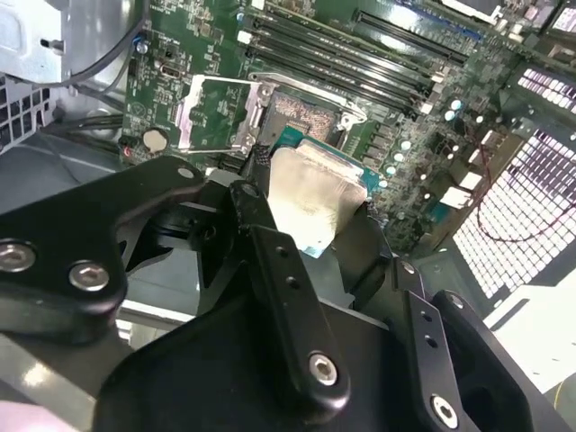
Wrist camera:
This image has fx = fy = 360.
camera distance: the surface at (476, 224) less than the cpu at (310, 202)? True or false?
False
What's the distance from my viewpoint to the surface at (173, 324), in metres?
0.225 m
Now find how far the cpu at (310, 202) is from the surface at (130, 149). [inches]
9.0 in
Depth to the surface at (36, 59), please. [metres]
0.200 m
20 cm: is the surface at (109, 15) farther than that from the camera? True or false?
True
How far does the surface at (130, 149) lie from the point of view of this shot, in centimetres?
31.6 cm
